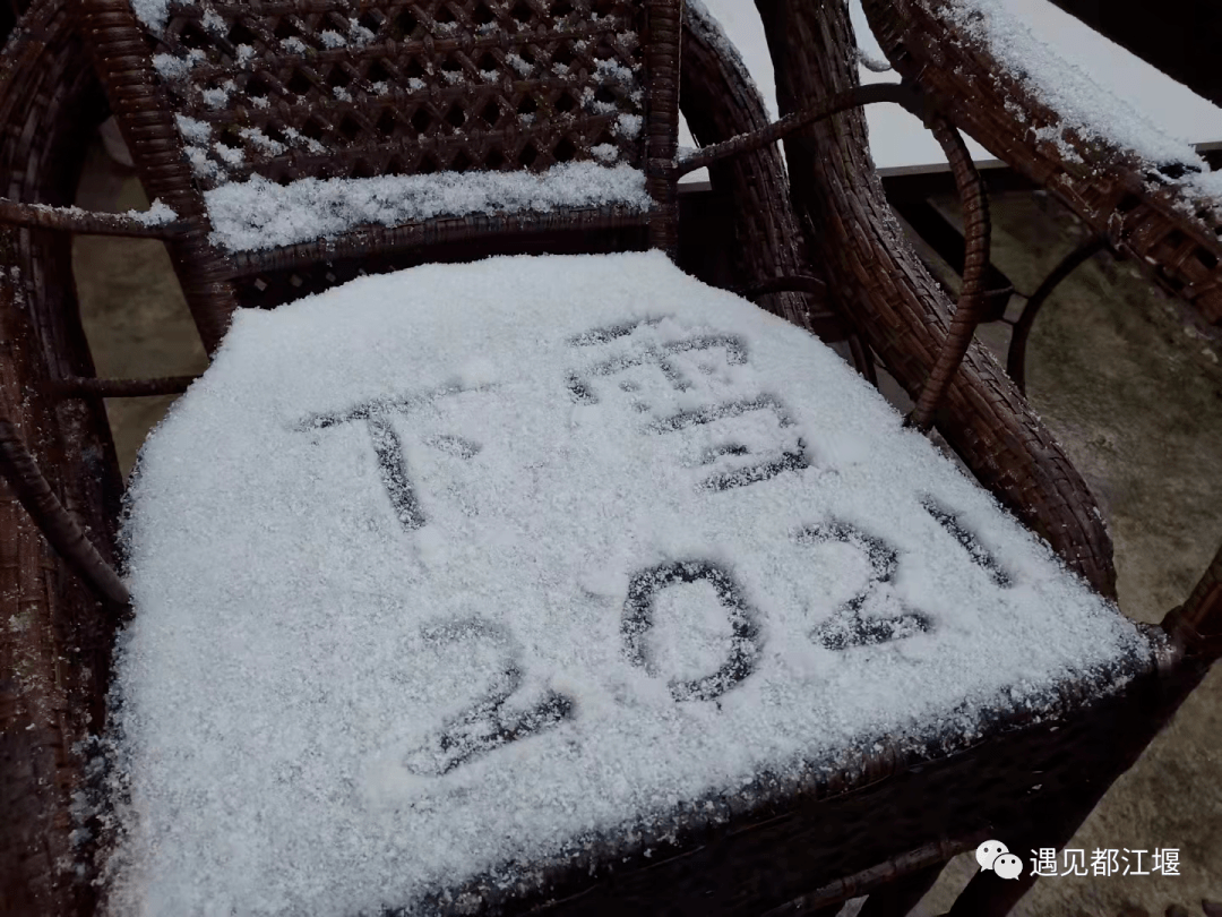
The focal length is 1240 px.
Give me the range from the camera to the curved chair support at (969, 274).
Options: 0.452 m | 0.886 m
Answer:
0.886 m
